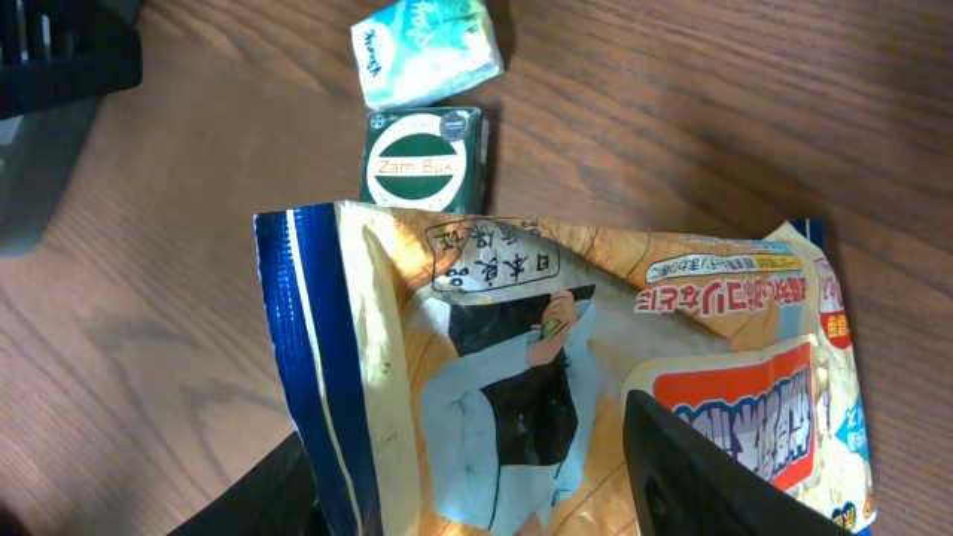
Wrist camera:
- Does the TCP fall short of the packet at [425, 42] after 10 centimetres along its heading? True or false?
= true
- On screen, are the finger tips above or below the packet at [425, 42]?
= below
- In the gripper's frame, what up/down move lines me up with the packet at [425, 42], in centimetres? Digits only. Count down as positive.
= -7.3
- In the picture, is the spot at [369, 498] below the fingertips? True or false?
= true
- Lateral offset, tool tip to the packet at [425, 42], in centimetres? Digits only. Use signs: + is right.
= -2.5
